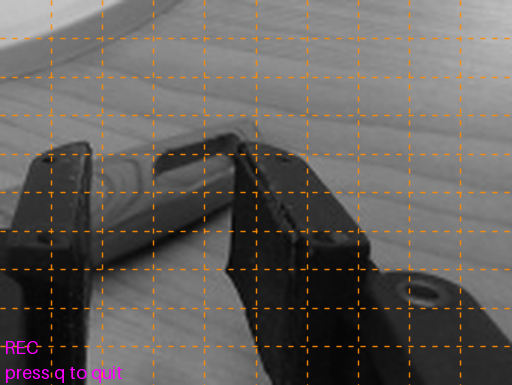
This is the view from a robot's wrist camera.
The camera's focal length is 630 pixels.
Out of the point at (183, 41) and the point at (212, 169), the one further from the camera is the point at (183, 41).
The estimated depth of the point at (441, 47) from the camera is 0.177 m.
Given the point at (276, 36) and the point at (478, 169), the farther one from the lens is the point at (276, 36).
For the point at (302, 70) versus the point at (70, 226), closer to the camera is the point at (70, 226).
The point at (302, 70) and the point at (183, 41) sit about 0.036 m from each other.
